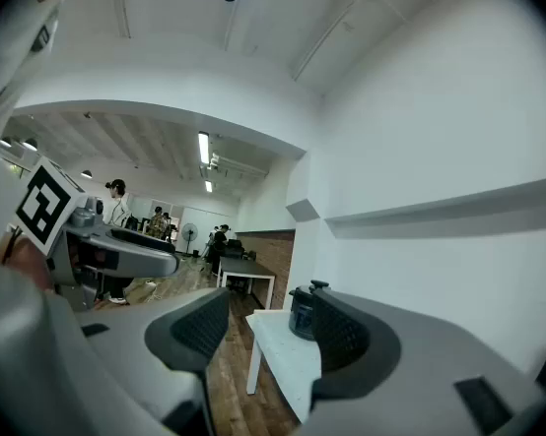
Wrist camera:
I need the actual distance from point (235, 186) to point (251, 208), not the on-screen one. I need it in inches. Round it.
57 inches.
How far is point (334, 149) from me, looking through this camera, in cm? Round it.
122 centimeters.
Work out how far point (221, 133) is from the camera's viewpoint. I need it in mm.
1261 millimeters.
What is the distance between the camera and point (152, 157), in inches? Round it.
146 inches.
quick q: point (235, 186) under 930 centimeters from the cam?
Yep.
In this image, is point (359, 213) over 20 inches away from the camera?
Yep.
